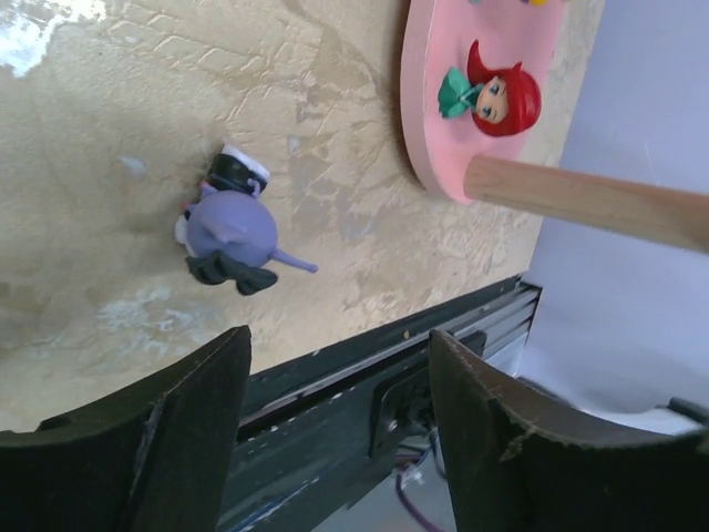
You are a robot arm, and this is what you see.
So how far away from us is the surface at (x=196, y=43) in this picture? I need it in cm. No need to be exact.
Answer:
approximately 16 cm
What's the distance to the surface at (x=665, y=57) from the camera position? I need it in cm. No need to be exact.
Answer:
approximately 51 cm
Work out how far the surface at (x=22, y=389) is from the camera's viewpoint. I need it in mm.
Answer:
approximately 148 mm
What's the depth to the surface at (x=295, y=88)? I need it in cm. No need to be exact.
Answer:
approximately 20 cm
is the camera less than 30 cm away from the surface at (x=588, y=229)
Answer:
no
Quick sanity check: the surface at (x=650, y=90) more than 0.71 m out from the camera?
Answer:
no
